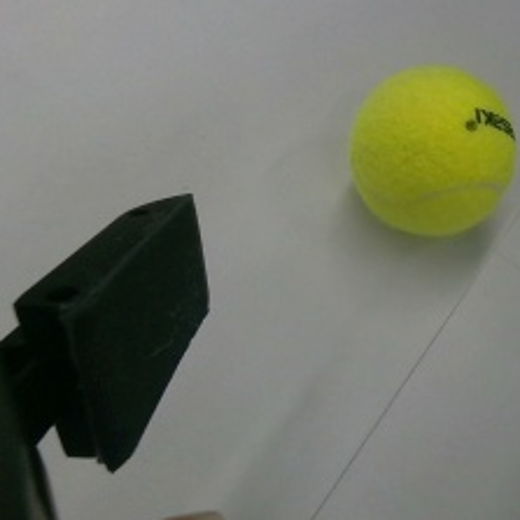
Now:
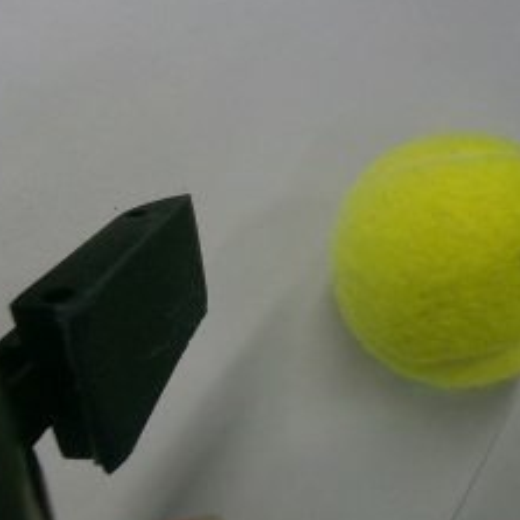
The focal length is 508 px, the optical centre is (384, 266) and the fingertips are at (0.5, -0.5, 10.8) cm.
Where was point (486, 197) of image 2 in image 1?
[442, 90]
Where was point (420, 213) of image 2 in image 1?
[403, 101]
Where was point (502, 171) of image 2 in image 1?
[453, 78]
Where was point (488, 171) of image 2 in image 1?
[445, 78]
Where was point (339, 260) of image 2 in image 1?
[354, 143]
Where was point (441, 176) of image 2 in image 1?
[415, 81]
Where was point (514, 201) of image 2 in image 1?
[459, 92]
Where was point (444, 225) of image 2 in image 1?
[417, 106]
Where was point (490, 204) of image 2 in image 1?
[445, 93]
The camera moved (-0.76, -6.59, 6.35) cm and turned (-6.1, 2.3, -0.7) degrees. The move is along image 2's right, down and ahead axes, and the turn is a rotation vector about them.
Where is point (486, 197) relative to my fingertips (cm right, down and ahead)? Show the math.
Match in image 1: (442, 90)
Lens distortion: small
Without the rotation = (442, 90) rotated by (6.1, -2.3, 0.7) degrees = (426, 28)
Parallax in y = 28 - 197 = -169 px
Pixels from centre = 28 - 266 = -238 px
Depth = (focal length × move down - pixels from centre × move ahead) / parallax = (508 × (-6.59) - (-238) × 6.35) / (-169) = (-3347.72 - (-1511.3)) / (-169) = -1836.42 / (-169) = 10.9 cm
Right of the camera = (x - centre x) × depth / focal length = (486 - 384) × 10.9 / 508 = 2.2 cm
Down from the camera = (y - centre y) × depth / focal length = (197 - 266) × 10.9 / 508 = -1.5 cm
Offset = (right, down, depth) - fingertips = (2.2, -1.5, 10.9) - (0.5, -0.5, 10.8) = (1.7, -1.0, 0.1) cm
If I closed now, would that point be between the fingertips? yes
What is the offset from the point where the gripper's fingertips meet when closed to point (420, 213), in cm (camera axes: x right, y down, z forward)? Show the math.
Match in image 1: (403, 101)
Lens distortion: small
Without the rotation = (403, 101) rotated by (6.1, -2.3, 0.7) degrees = (385, 39)
Parallax in y = 39 - 213 = -174 px
Pixels from centre = 39 - 266 = -227 px
Depth = (focal length × move down - pixels from centre × move ahead) / parallax = (508 × (-6.59) - (-227) × 6.35) / (-174) = (-3347.72 - (-1441.45)) / (-174) = -1906.27 / (-174) = 11.0 cm
Right of the camera = (x - centre x) × depth / focal length = (420 - 384) × 11.0 / 508 = 0.8 cm
Down from the camera = (y - centre y) × depth / focal length = (213 - 266) × 11.0 / 508 = -1.1 cm
Offset = (right, down, depth) - fingertips = (0.8, -1.1, 11.0) - (0.5, -0.5, 10.8) = (0.3, -0.6, 0.2) cm
If I closed now, would that point be between the fingertips? yes
